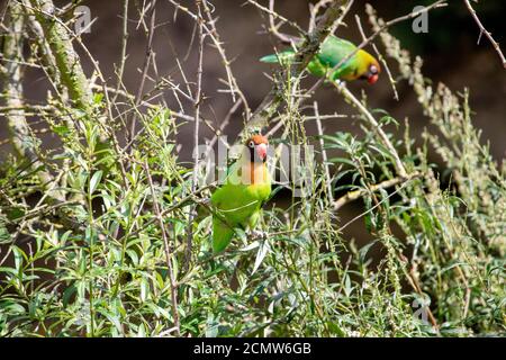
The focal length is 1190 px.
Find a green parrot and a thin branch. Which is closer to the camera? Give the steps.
Green parrot: pixel (241, 194), depth ≈ 125.8 cm
Thin branch: pixel (166, 251), depth ≈ 106.6 cm
Comparison: 106.6 < 125.8
Closer to the camera: thin branch
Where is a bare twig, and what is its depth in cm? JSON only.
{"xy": [372, 126], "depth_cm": 144.2}
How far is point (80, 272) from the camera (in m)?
1.083
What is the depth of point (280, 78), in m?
1.263
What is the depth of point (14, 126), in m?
1.402
